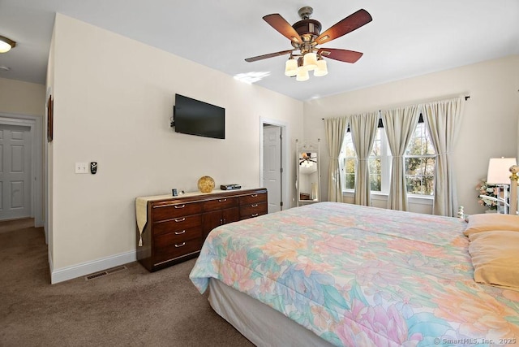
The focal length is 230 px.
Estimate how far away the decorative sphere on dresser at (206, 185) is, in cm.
332.4
